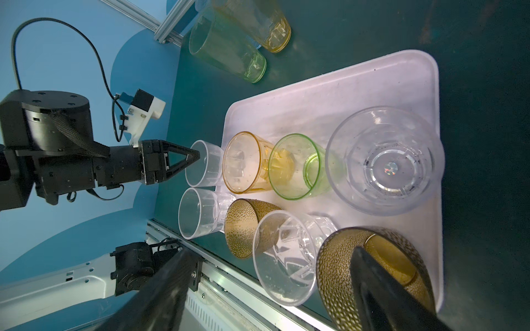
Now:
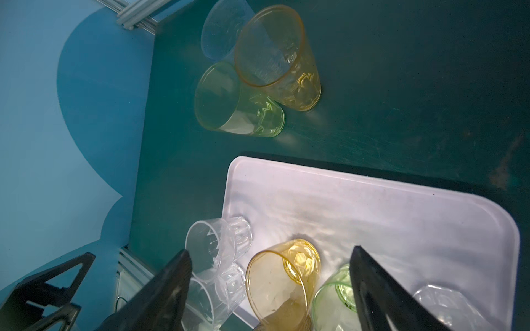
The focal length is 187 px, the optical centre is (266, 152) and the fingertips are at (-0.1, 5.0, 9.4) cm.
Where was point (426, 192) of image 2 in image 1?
[368, 70]
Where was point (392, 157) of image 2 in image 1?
[343, 55]
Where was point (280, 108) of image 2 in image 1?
[263, 57]
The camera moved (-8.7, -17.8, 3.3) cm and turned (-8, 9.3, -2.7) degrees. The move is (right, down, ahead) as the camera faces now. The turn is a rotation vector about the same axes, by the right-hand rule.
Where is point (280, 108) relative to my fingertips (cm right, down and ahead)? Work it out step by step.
Same point in image 1: (263, 57)
Lens distortion: small
Without the rotation = (263, 57) rotated by (8, -9.3, 2.7) degrees = (236, 19)
Disparity in y = 19 - 108 = -89 px
Pixels from centre = 19 - 152 = -133 px
Depth = (focal length * move down - pixels from centre * move ahead) / disparity = (187 * (-17.8) - (-133) * 3.3) / (-89) = (-3328.6 - (-438.9)) / (-89) = -2889.7 / (-89) = 32.5 cm
Right of the camera ≈ 2.4 cm
Down from the camera ≈ -7.2 cm
From the fingertips = (right, down, depth) - fingertips = (2.4, -7.2, 32.5) - (-0.1, 5.0, 9.4) = (2.5, -12.2, 23.1) cm
Would closing now pinch that exact spot? no
